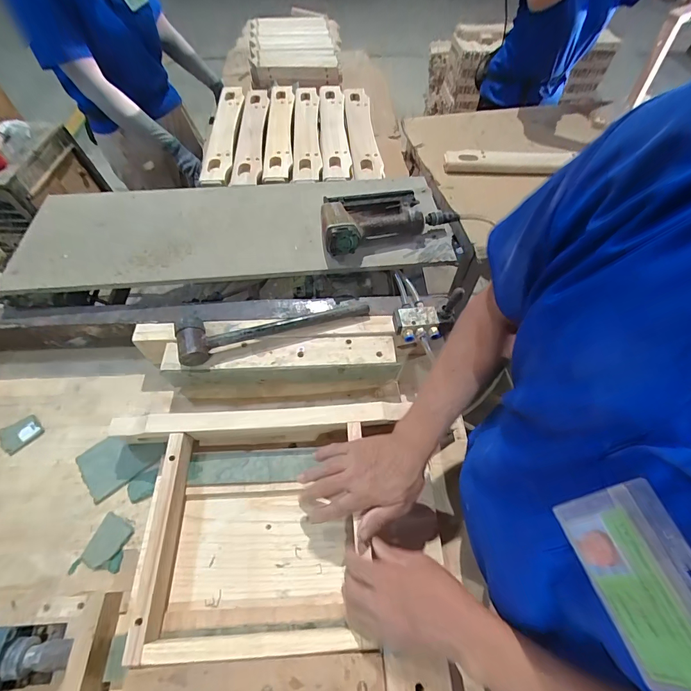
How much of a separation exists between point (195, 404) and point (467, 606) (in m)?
0.516

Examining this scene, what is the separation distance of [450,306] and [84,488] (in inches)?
25.93

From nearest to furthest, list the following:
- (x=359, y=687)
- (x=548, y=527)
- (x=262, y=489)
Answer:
1. (x=548, y=527)
2. (x=359, y=687)
3. (x=262, y=489)

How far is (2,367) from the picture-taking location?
2.248 ft

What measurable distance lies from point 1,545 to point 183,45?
4.521 feet

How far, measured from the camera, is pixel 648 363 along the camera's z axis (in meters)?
0.201

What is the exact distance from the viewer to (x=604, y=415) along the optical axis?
227mm

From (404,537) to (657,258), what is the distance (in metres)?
0.469

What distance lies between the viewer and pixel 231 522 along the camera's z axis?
0.539 m

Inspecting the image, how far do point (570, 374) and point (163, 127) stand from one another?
3.988ft

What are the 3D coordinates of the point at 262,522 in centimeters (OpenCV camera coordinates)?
(-12.3, 26.2, 53.9)

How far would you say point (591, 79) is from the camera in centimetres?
205.8

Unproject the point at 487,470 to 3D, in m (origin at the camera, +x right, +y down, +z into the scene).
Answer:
(0.160, 0.140, 0.410)

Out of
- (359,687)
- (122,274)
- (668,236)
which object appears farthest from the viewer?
(122,274)

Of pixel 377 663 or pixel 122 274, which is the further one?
pixel 122 274

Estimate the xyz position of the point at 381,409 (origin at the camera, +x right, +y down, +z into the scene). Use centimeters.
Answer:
(5.6, 10.1, 57.5)

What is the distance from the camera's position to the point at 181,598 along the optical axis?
0.486m

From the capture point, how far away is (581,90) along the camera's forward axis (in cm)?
208.7

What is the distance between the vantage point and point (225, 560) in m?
0.513

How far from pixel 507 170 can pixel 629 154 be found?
3.143 feet

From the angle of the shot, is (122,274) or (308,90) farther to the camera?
(308,90)

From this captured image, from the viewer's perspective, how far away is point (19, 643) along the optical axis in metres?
0.422

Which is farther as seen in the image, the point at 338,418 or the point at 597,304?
the point at 338,418
